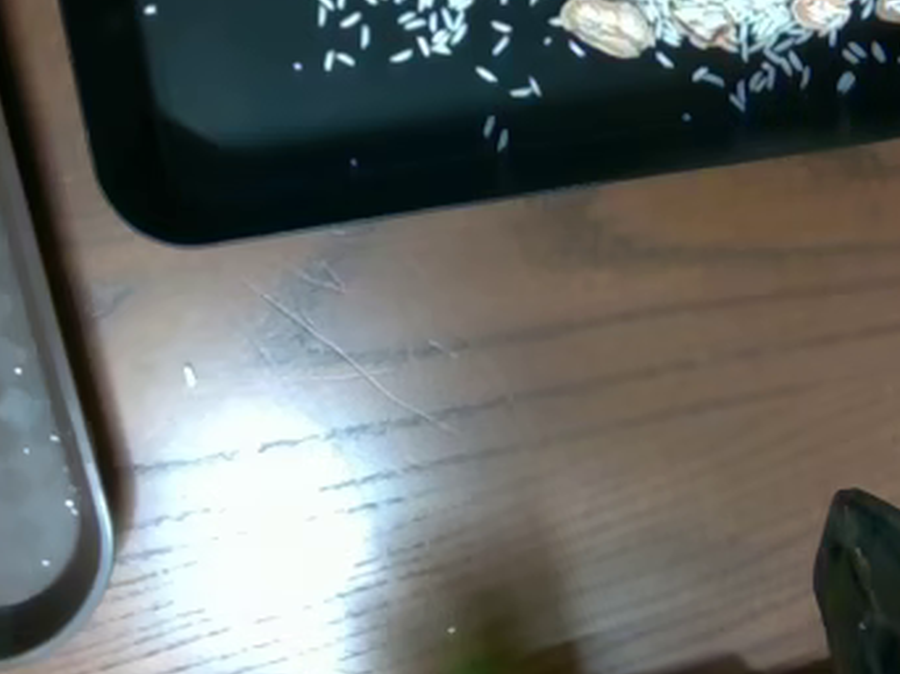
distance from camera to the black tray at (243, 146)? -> 26.3 centimetres
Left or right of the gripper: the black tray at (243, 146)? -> Left
